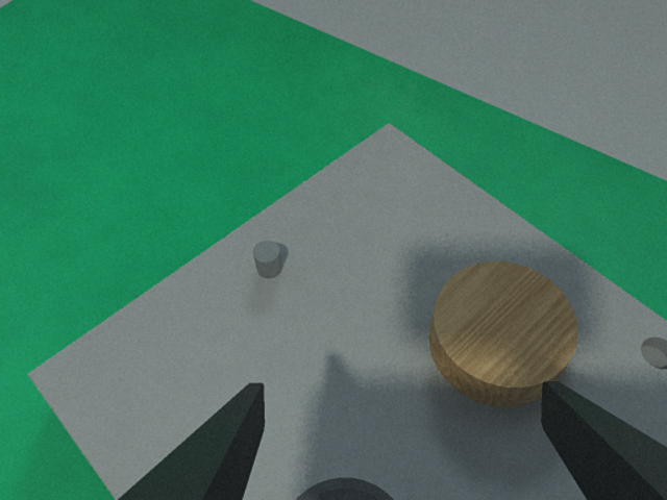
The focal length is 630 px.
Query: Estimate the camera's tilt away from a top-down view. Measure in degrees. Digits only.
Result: 35
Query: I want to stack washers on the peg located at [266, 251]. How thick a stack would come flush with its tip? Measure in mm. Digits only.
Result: 12
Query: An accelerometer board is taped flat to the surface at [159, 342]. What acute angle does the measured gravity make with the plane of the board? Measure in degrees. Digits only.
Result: 90
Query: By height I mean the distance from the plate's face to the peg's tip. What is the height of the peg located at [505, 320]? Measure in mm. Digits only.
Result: 17
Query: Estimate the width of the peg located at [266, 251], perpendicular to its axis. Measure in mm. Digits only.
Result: 10
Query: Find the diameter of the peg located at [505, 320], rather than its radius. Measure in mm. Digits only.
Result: 50
